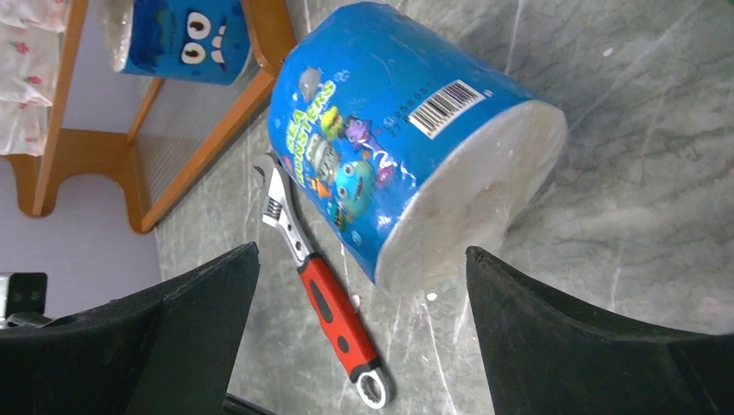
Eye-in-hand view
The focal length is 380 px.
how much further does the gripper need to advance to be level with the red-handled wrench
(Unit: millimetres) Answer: 38
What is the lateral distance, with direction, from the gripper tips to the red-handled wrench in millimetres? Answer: left by 19
